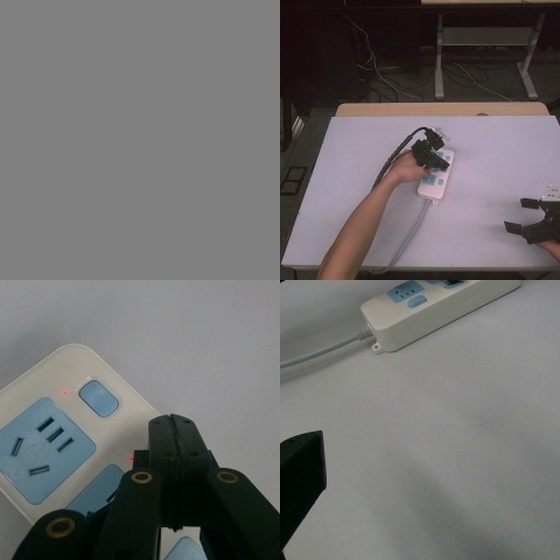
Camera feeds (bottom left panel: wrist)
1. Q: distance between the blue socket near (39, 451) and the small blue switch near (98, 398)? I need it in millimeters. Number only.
34
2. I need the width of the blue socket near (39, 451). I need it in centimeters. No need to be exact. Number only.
3
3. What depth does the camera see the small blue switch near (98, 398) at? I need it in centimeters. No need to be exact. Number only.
12
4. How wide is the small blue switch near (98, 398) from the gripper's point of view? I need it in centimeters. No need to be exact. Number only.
1
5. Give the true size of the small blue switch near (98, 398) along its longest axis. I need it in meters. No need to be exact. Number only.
0.02
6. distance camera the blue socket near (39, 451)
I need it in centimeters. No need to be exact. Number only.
10
